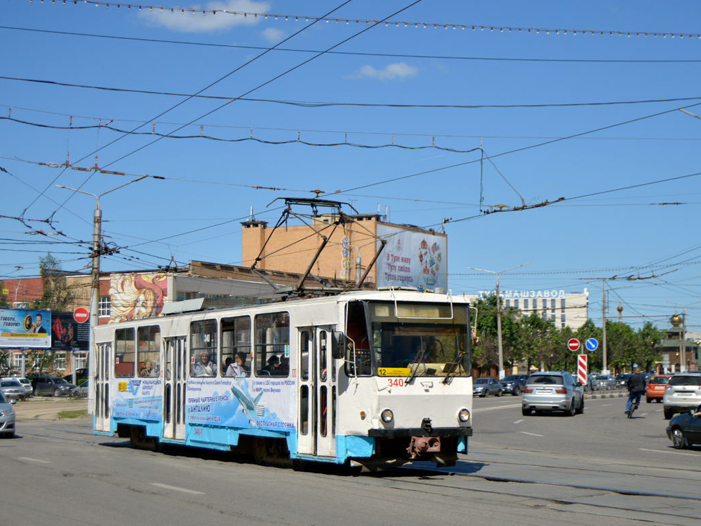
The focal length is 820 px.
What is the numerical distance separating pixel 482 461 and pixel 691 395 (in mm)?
16711

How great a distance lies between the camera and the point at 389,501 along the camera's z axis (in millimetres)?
9888

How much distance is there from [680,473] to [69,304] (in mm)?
71317

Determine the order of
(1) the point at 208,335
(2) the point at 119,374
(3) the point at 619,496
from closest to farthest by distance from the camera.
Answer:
1. (3) the point at 619,496
2. (1) the point at 208,335
3. (2) the point at 119,374

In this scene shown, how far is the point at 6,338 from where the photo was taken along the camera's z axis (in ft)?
183

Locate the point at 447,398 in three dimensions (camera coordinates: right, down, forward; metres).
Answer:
(1.50, 2.10, 12.73)

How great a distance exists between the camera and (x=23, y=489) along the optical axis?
36.6ft

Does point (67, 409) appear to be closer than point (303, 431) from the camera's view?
No

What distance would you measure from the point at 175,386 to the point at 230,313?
2712 mm

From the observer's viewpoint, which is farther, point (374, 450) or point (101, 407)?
point (101, 407)

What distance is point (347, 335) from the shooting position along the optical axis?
12414 millimetres

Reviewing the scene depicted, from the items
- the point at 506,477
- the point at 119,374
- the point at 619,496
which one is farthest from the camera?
the point at 119,374

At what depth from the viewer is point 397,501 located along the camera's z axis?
9.90 m

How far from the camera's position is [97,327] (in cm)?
2100

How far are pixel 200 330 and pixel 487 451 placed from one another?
681cm

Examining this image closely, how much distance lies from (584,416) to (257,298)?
2022 centimetres

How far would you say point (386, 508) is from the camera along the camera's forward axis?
928cm

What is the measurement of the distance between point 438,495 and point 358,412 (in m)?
2.13

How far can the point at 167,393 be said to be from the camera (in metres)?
17.2

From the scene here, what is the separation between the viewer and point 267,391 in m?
13.9

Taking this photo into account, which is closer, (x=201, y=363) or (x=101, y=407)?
(x=201, y=363)

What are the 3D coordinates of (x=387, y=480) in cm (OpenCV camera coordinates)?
(54, 324, 1225)

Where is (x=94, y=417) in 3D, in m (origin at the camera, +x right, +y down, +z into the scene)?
(-6.23, 3.75, 20.00)
